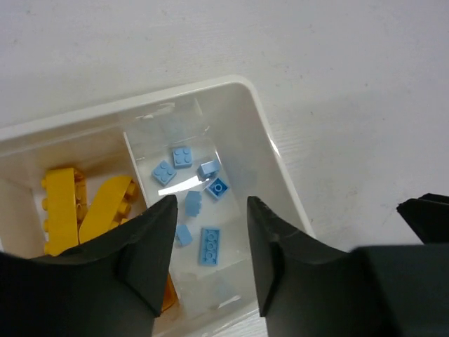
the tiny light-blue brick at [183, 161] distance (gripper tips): 106 mm
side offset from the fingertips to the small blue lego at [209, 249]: 9 mm to the left
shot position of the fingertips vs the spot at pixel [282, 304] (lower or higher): higher
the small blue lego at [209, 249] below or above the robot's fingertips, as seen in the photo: below
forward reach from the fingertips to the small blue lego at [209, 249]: 18 mm
